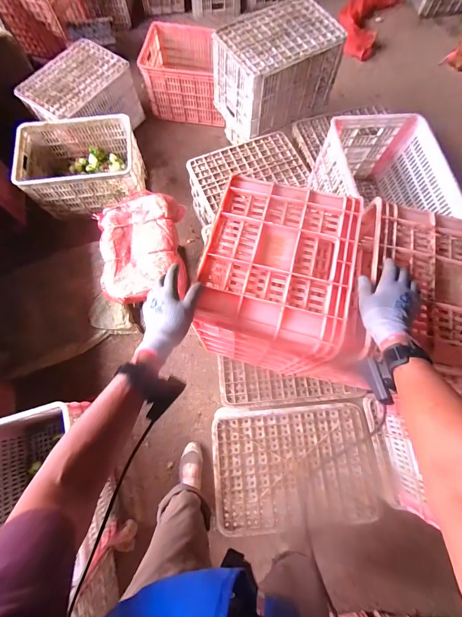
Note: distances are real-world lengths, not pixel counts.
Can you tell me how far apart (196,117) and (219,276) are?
1.56 metres

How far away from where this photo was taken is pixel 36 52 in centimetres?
166.9

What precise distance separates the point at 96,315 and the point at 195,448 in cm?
74.5

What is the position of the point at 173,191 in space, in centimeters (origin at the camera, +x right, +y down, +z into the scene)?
(-32.0, -65.3, 149.5)

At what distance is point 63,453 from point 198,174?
1177 mm

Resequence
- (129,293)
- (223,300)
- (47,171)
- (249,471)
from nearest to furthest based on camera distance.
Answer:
(223,300)
(249,471)
(129,293)
(47,171)

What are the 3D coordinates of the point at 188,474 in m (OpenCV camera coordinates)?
(-0.167, 0.656, 1.062)

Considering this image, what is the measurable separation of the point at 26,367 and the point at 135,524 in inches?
31.21

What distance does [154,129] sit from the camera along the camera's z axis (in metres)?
1.75

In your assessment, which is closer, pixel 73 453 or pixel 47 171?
pixel 73 453

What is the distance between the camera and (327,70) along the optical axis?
4.001 feet

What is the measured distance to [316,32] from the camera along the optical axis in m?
1.13

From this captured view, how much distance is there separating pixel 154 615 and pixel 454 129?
2.42 m

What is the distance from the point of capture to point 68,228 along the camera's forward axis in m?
1.48

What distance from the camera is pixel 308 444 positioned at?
89.5 centimetres

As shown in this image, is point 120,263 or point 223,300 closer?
point 223,300

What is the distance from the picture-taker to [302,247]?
539mm

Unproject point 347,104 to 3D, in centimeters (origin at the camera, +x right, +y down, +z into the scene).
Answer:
(76.4, -134.2, 176.0)

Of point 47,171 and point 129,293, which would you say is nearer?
point 129,293

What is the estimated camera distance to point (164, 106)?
5.117 ft

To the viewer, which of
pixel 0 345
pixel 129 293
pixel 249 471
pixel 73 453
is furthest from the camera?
pixel 0 345

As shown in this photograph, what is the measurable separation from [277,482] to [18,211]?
1.59 meters

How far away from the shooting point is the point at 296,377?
949mm
